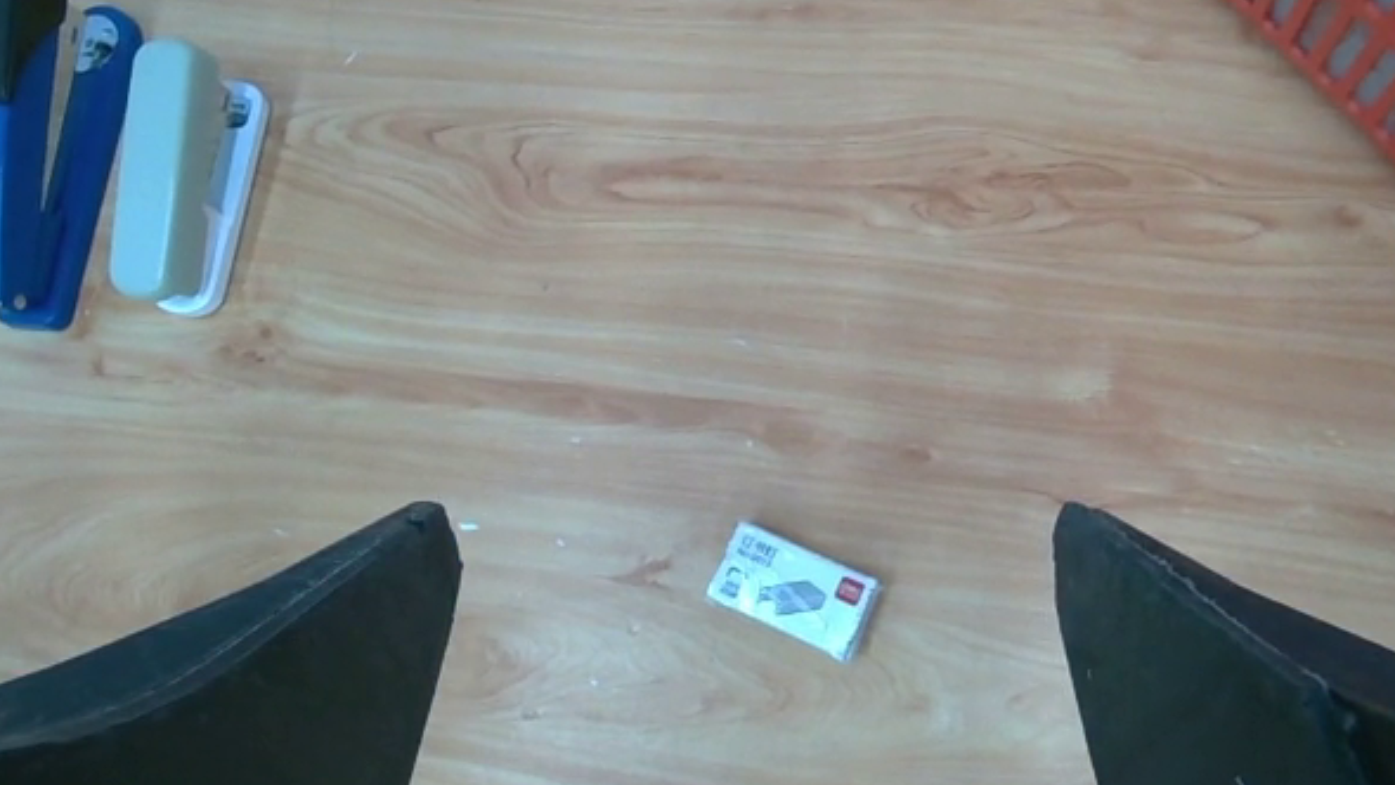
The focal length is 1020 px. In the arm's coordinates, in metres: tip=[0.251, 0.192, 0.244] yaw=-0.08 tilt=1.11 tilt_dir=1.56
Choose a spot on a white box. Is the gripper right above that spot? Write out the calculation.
White box: at (795, 589)
Spot straight below the gripper: (825, 602)
Error right in the image ~ -0.010 m
Error up in the image ~ 0.004 m
Image right, in the arm's axes = (cos(yaw), sin(yaw)) = (cos(-0.08), sin(-0.08)) = (0.997, -0.080)
Image up, in the arm's axes = (-sin(yaw), cos(yaw)) = (0.080, 0.997)
Move = error right * image right + error up * image up = -0.010 * (0.997, -0.080) + 0.004 * (0.080, 0.997) = (-0.010, 0.005) m
New position = tip + move = (0.251, 0.192) + (-0.010, 0.005) = (0.241, 0.197) m
Length of the move = sqrt((-0.010)**2 + 0.005**2) = 0.011 m
Lined up (within 0.02 m)? 0.011 < 0.02, so yes
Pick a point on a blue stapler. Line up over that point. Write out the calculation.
Blue stapler: at (22, 218)
Spot straight below the gripper: (825, 602)
Error right in the image ~ -0.330 m
Error up in the image ~ 0.158 m
Image right, in the arm's axes = (cos(yaw), sin(yaw)) = (cos(-0.08), sin(-0.08)) = (0.997, -0.080)
Image up, in the arm's axes = (-sin(yaw), cos(yaw)) = (0.080, 0.997)
Move = error right * image right + error up * image up = -0.330 * (0.997, -0.080) + 0.158 * (0.080, 0.997) = (-0.316, 0.184) m
New position = tip + move = (0.251, 0.192) + (-0.316, 0.184) = (-0.065, 0.376) m
Length of the move = sqrt((-0.316)**2 + 0.184**2) = 0.366 m
Lined up already (within 0.02 m)? 0.366 >= 0.02, so no
